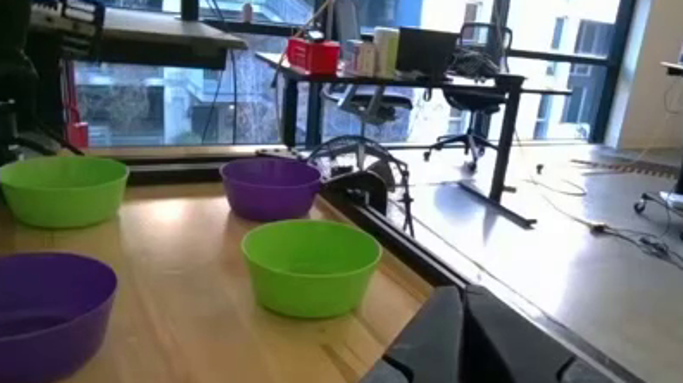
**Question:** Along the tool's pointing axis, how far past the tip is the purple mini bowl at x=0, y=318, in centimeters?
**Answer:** 24.1cm

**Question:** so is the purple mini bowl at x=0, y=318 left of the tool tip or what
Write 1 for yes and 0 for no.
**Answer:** 1

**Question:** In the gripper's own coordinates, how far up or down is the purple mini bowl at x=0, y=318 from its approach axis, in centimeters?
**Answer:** 15.0cm down

